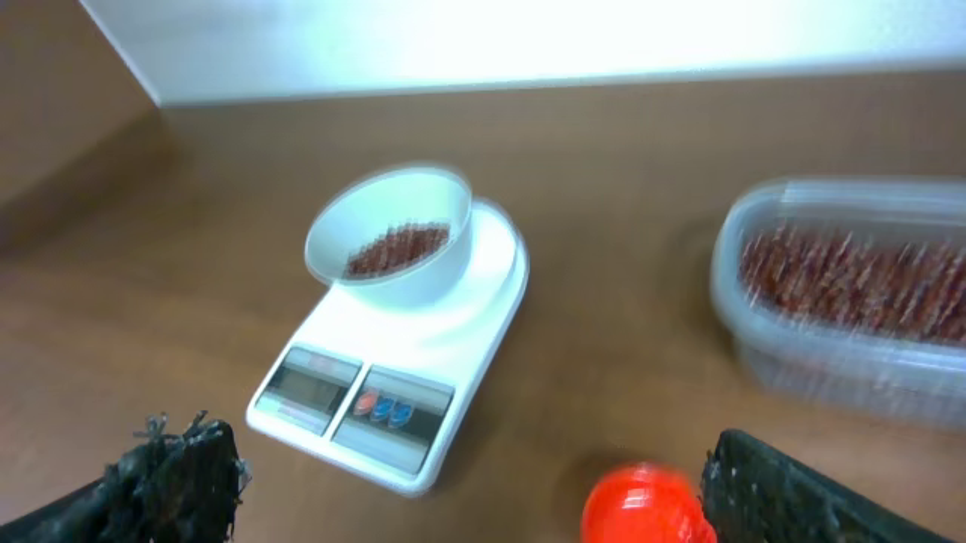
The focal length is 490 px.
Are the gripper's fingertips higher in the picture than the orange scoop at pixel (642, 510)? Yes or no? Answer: Yes.
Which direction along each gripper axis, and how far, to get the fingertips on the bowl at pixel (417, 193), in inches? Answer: In the end effector's own frame, reaching the bowl at pixel (417, 193) takes a move of 2.0 in to the left, 1.3 in down and 11.9 in forward.
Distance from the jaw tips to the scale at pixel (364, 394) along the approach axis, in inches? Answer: Approx. 7.3 in.
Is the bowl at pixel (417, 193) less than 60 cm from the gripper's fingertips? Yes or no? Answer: Yes.
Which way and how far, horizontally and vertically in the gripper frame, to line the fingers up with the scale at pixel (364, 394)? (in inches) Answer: To line the gripper up with the scale at pixel (364, 394) in its own frame, it should move 3.0 in to the left and 5.4 in down.
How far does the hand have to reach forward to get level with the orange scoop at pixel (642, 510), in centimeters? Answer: The orange scoop at pixel (642, 510) is 9.1 cm ahead.
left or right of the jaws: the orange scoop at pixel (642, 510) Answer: Right, judging by the image.
